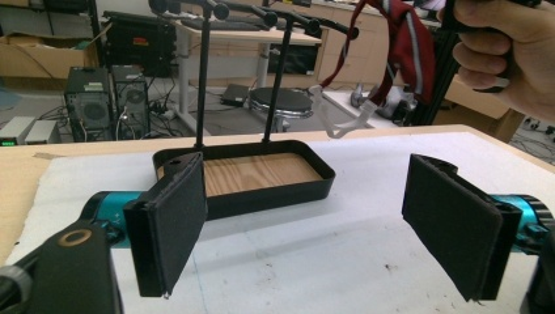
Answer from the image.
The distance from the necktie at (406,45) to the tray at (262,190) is 189 mm.
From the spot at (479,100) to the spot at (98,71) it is 2338 mm.
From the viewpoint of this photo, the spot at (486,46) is 246 mm away.
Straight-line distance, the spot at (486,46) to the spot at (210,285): 312 mm.
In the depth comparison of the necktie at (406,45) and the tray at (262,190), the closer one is the necktie.
